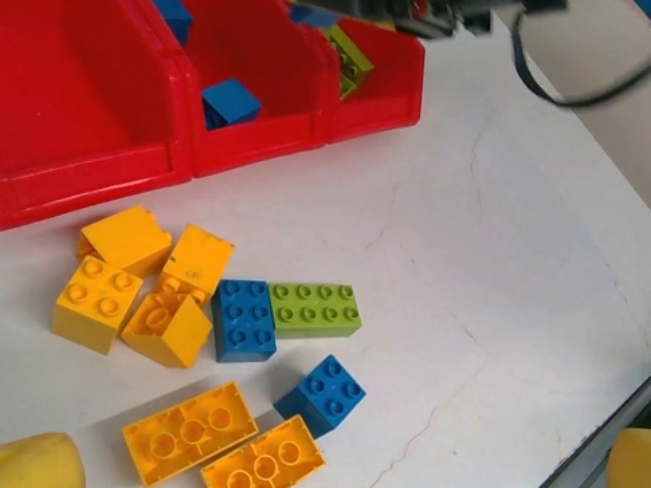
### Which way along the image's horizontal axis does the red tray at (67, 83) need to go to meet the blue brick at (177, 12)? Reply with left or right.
right

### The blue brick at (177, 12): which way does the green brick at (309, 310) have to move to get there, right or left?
left

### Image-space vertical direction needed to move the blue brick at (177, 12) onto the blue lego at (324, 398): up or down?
down

